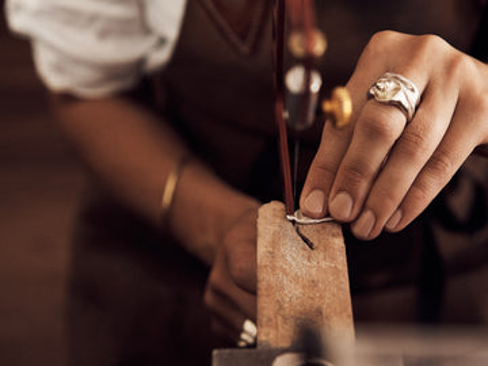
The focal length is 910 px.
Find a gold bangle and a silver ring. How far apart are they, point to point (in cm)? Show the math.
Gold bangle: at (171, 190), depth ≈ 72.4 cm
Silver ring: at (396, 92), depth ≈ 49.2 cm
Gap in the image plane ≈ 14.7 cm
Depth gap = 72.4 − 49.2 = 23.2 cm
Total distance = √(gap in the image plane² + depth gap²) = √(14.7² + 23.2²) = 27.5 cm
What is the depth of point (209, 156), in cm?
75.9
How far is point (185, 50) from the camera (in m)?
0.691
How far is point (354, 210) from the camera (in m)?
0.500
